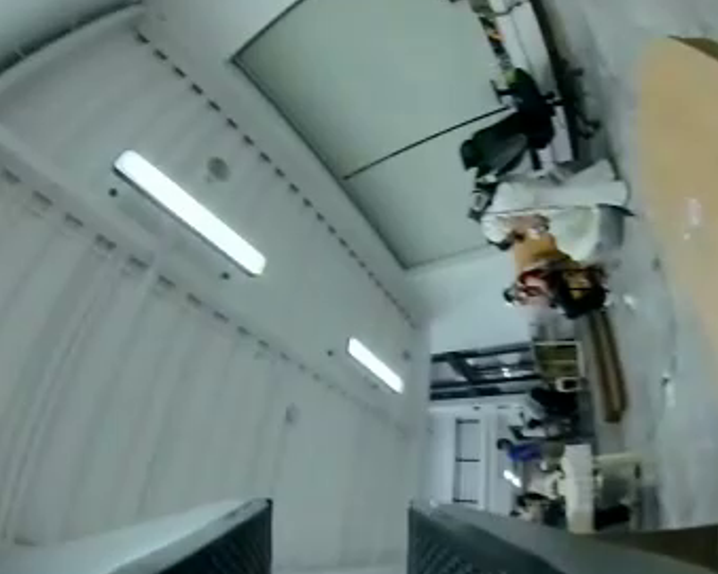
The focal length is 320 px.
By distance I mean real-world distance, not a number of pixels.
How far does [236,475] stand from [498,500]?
5951 mm

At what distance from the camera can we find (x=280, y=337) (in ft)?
7.87

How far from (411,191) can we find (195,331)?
2.62 m

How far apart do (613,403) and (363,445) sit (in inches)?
103.39

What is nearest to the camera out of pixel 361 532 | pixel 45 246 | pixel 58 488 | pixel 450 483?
pixel 58 488

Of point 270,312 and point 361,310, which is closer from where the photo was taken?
point 270,312

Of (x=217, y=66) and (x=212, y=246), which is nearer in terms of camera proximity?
(x=212, y=246)

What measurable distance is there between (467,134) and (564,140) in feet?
2.86

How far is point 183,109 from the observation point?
2333 mm

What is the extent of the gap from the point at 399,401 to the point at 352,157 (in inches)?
115.61

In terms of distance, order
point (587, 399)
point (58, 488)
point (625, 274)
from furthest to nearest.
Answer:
point (587, 399) → point (625, 274) → point (58, 488)

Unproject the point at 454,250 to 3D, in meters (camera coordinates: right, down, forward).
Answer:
(1.211, -0.474, 4.040)

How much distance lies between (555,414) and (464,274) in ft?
8.59

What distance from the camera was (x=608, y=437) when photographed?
108.37 inches

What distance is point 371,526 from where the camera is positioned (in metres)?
2.78

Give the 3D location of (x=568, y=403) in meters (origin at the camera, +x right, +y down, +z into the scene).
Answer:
(3.194, 1.639, 4.138)

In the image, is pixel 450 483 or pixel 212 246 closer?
pixel 212 246

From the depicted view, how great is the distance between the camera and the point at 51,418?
1.09m

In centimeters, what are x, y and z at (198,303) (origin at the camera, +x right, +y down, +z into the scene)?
(-109.5, 9.2, 201.9)

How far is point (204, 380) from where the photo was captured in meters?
1.88

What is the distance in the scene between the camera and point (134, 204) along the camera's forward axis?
180.3 cm

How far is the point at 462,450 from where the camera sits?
20.034ft

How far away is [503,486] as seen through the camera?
17.760 feet
